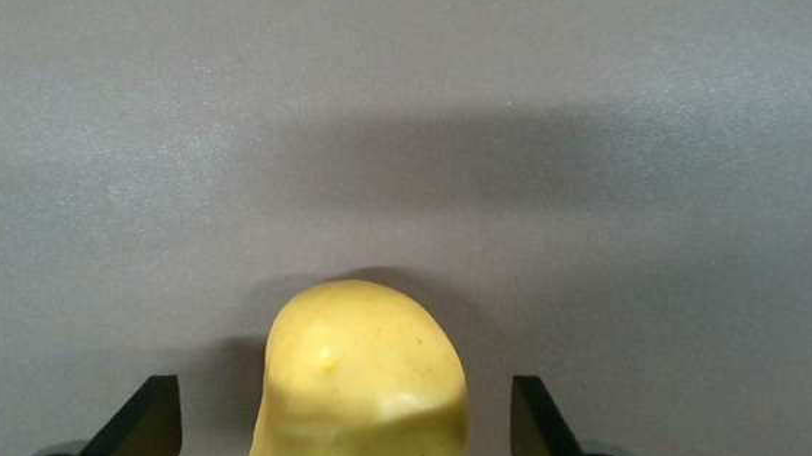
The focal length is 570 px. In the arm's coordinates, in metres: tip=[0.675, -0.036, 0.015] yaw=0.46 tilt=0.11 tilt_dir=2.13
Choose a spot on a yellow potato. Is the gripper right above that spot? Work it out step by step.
Yellow potato: pixel (356, 405)
Going straight down, the gripper lands at: (346, 413)
Error right in the image ≈ 0.006 m
Error up in the image ≈ 0.014 m
Image right, in the arm's axes = (cos(yaw), sin(yaw)) = (cos(0.46), sin(0.46)) = (0.896, 0.444)
Image up, in the arm's axes = (-sin(yaw), cos(yaw)) = (-0.444, 0.896)
Move = error right × image right + error up × image up = 0.006 × (0.896, 0.444) + 0.014 × (-0.444, 0.896) = (-0.001, 0.015) m
New position = tip + move = (0.675, -0.036) + (-0.001, 0.015) = (0.674, -0.021) m
Distance to move = √((-0.001)² + 0.015²) = 0.015 m
Lined up (within 0.02 m)? 0.015 < 0.02, so yes
